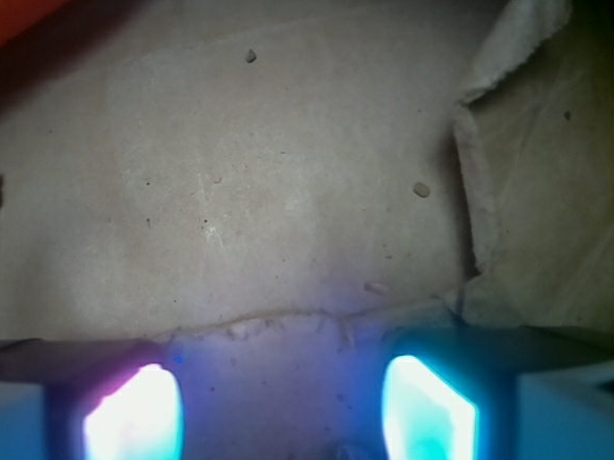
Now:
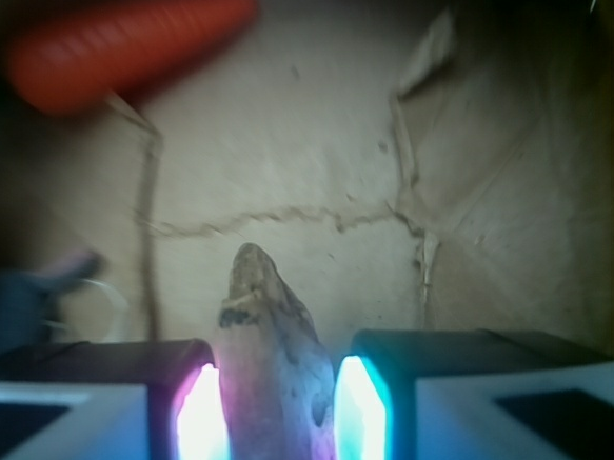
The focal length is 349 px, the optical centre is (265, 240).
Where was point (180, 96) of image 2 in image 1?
[33, 104]
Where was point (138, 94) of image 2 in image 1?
out of view
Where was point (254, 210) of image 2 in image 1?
[189, 321]
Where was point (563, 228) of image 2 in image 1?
out of view
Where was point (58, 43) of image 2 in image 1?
out of view
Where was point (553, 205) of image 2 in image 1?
out of view
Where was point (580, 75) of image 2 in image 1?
out of view
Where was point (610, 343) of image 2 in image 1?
out of view
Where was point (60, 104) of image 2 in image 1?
out of view
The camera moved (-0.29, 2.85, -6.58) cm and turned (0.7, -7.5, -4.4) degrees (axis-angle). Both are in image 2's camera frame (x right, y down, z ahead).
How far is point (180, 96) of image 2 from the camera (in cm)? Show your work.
Same point in image 1: (33, 104)
Lens distortion: too large to triangulate
Depth by eye ≈ 14.5 cm
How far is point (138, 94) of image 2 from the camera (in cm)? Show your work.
Same point in image 1: out of view, so can't triangulate
Depth by eye ≈ 14.8 cm
